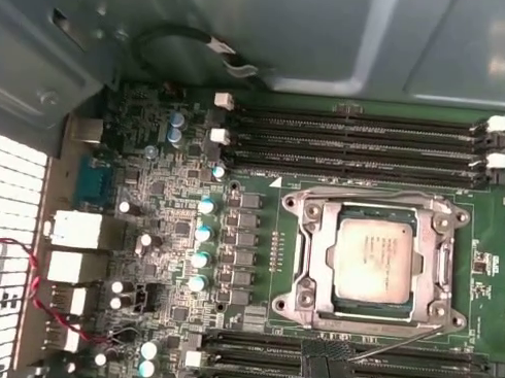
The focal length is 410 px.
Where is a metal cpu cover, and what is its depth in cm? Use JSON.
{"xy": [377, 262], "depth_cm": 21.3}
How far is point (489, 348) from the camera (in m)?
0.214
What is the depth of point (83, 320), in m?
0.208
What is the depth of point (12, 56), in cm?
14.2
